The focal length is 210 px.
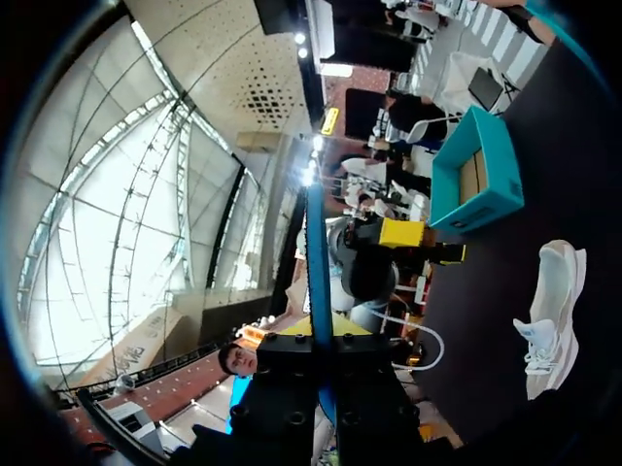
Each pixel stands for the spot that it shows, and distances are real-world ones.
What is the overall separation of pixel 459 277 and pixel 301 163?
6708 mm

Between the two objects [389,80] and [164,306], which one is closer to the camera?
[164,306]

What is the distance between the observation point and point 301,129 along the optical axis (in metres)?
5.882

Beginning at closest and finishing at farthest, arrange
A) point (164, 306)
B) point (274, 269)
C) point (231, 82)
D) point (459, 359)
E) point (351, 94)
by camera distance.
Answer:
point (459, 359) → point (164, 306) → point (231, 82) → point (351, 94) → point (274, 269)

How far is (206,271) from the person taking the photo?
4827 mm

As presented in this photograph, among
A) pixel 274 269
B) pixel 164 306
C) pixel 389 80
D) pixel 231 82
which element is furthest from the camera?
pixel 274 269

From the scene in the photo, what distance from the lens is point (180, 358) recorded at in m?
3.339

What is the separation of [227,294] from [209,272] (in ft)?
3.334

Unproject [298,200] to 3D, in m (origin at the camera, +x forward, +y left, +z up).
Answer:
(7.236, 0.950, 1.383)

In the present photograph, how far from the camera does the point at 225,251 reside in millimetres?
5506

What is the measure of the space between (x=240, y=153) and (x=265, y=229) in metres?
2.596

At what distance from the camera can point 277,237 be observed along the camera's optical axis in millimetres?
7073

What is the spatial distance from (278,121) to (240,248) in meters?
4.145

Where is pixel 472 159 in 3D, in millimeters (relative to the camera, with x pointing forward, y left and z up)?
(590, -564, 303)

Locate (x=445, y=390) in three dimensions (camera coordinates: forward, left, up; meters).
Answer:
(0.448, -0.398, -0.504)

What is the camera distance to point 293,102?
197.90 inches

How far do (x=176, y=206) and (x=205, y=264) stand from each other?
178.7 cm

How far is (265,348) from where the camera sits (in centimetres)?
7.4

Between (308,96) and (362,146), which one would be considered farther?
(362,146)

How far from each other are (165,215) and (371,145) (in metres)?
5.307

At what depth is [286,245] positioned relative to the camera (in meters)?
7.390

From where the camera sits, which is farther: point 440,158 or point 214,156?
point 214,156

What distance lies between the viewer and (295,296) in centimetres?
740.3
